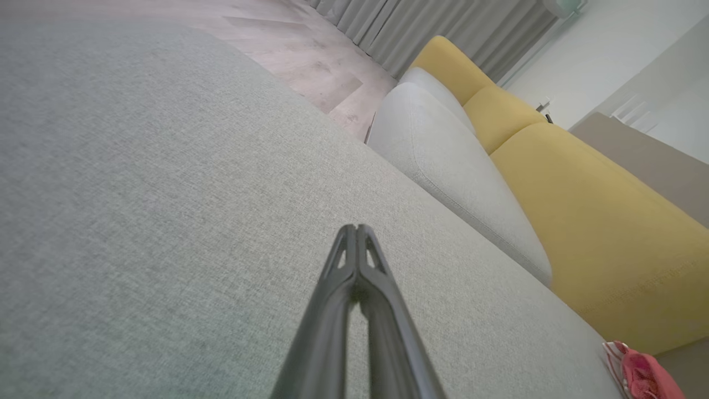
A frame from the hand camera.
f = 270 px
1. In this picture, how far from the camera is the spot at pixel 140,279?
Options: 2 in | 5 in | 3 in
5 in
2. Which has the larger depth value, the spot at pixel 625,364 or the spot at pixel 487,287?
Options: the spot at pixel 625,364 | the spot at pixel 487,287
the spot at pixel 625,364
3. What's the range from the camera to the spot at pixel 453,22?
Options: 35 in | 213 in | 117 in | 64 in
117 in
